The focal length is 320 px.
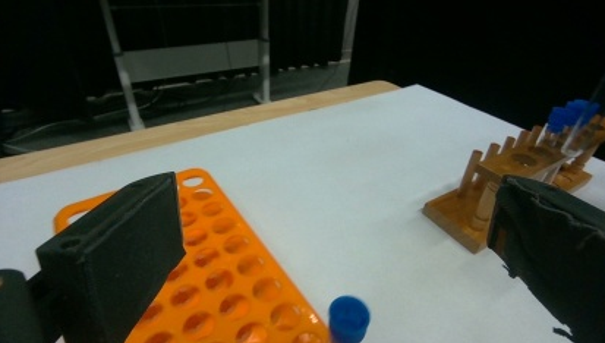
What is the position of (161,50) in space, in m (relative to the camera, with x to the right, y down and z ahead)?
(-0.709, -0.609, 1.604)

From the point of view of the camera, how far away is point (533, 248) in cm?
7.2

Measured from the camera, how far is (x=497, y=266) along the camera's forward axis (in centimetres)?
29.2

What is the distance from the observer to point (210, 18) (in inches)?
75.55

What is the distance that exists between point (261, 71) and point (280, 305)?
1.86 meters

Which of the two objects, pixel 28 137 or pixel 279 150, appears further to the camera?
pixel 28 137

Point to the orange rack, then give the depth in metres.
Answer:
[216, 267], 0.216 metres

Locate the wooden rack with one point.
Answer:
(490, 195)

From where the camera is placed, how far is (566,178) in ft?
1.29

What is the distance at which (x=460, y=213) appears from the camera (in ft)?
1.07

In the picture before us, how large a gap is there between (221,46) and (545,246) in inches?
74.95

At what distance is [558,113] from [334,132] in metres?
0.27

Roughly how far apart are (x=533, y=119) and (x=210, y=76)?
194.8 centimetres

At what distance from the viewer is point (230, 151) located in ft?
1.39

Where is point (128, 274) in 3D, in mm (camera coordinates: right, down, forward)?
(-36, 21, 65)

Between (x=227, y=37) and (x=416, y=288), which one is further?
(x=227, y=37)

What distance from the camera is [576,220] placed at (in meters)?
0.06

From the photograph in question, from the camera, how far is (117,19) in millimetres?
1647

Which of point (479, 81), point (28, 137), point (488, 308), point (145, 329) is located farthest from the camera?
point (28, 137)
